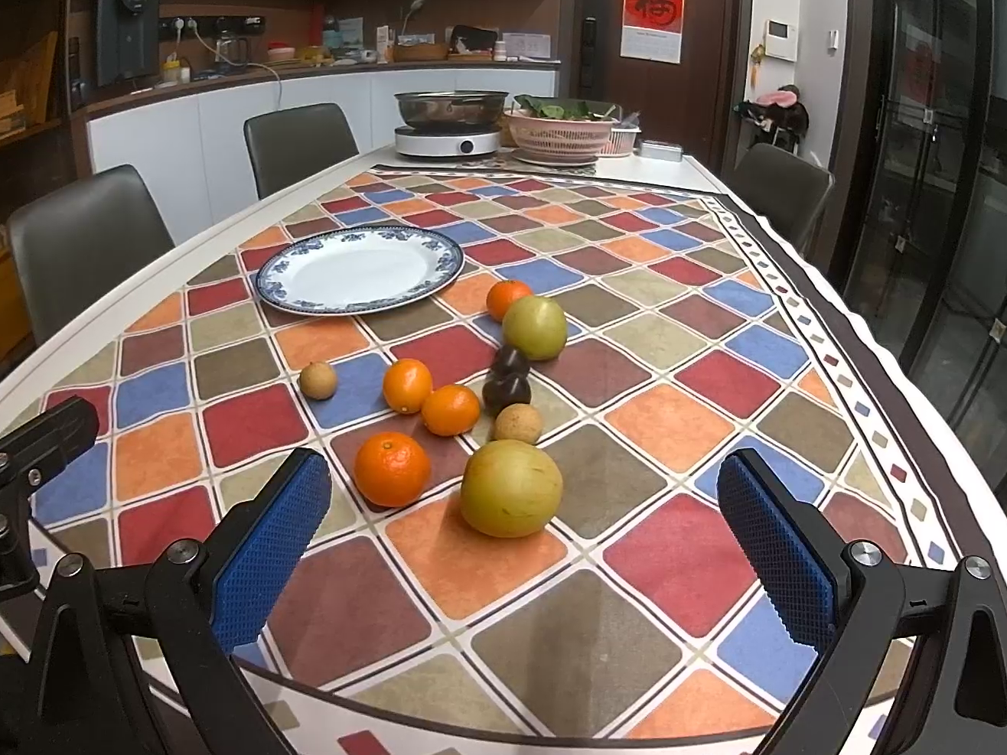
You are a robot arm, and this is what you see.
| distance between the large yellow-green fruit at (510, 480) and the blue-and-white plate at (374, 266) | 343 millimeters |
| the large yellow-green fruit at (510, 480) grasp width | 45 millimeters |
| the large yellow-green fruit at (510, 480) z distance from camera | 197 millimeters |
